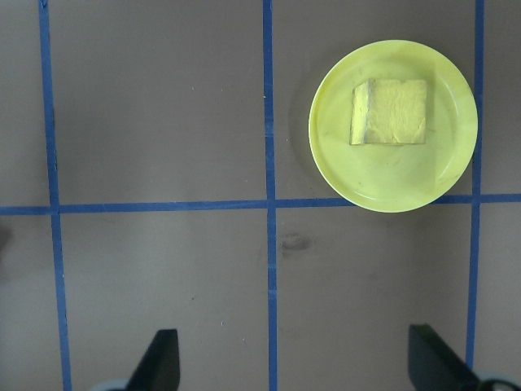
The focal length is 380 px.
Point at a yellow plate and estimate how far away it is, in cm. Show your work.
Location: (383, 178)
Opposite edges: (332, 186), (453, 65)
Apparent size = sqrt((453 - 332)^2 + (186 - 65)^2) = 171 px
Physical size: about 18.4 cm
Distance from the camera = focal length * physical size / apparent size = 380 * 18.4 / 171 = 40.9 cm
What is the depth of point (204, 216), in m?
0.43
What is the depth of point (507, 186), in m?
0.44
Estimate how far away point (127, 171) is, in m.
0.42
